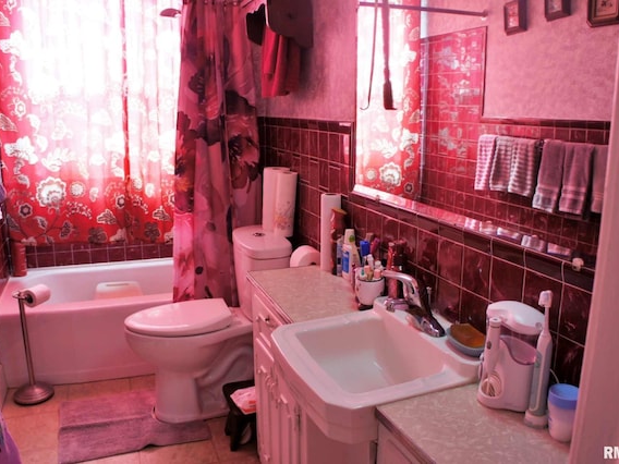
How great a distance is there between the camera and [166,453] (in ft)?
8.35

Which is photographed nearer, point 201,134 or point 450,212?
point 450,212

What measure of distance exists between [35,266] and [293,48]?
2137 mm

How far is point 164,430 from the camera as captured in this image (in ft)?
8.90

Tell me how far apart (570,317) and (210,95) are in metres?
2.23

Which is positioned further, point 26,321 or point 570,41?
point 26,321

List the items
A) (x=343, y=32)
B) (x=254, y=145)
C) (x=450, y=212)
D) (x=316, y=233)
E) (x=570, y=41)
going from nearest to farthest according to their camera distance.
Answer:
(x=570, y=41)
(x=450, y=212)
(x=343, y=32)
(x=316, y=233)
(x=254, y=145)

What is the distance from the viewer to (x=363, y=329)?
5.95 ft

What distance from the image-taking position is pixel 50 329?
3071mm

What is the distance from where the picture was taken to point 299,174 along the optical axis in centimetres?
287

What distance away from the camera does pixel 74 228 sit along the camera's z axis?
136 inches

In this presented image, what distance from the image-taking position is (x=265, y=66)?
267 centimetres

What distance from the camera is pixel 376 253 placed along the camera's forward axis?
209 cm

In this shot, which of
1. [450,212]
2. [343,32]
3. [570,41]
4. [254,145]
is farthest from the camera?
[254,145]

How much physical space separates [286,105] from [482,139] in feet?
5.05

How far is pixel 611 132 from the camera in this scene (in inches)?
23.3

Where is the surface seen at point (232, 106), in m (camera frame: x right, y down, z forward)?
(-0.42, -0.68, 3.15)

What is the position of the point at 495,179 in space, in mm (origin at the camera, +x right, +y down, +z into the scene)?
(495, -141, 1553)

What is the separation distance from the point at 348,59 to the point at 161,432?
186cm

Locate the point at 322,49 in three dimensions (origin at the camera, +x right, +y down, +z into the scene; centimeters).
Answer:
(5, -78, 248)

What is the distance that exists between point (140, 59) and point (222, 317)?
1.63 meters

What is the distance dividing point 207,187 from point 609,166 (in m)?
2.61

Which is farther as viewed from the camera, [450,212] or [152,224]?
[152,224]
